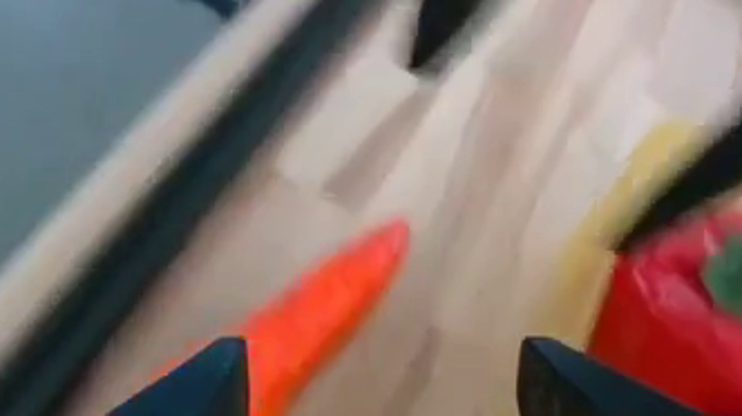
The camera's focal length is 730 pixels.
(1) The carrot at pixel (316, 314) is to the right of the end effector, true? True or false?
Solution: False.
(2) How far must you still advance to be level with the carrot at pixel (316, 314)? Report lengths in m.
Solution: About 0.131 m along the axis.
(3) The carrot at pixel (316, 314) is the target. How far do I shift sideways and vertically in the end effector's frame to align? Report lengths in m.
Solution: It's 0.011 m left and 0.051 m down in the gripper's frame.
